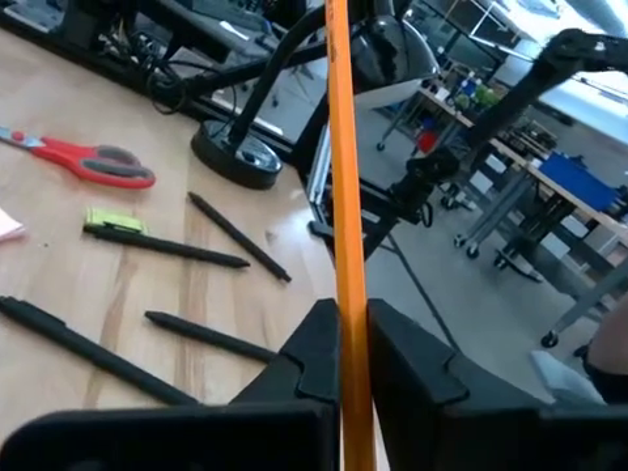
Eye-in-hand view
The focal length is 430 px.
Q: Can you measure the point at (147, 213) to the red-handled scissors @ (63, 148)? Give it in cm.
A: about 9 centimetres
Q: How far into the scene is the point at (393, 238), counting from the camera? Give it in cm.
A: about 322 centimetres
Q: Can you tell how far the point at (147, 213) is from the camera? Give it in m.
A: about 0.39 metres
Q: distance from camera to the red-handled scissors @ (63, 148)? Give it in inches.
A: about 15 inches
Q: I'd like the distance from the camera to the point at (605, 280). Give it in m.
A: about 3.03 metres
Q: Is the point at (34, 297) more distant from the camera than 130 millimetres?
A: yes
